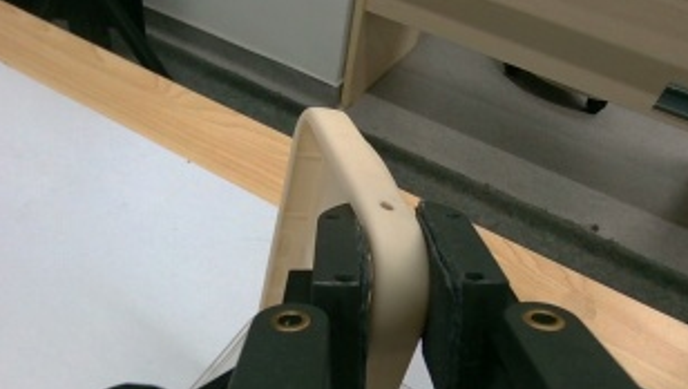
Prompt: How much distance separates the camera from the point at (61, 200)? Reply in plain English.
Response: Its depth is about 12.5 inches.

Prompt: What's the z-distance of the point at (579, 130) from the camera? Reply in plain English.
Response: It's roughly 67.8 inches from the lens.

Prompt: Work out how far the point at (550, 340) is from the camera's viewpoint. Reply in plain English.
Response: That's 2.5 inches.

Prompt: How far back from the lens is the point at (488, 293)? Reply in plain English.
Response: Approximately 2.9 inches.

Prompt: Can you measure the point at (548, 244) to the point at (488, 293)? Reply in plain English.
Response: I'd say 52.3 inches.

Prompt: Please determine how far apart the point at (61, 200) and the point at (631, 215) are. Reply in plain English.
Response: Just about 59.5 inches.

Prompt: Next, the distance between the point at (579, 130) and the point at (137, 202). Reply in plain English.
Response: 67.7 inches

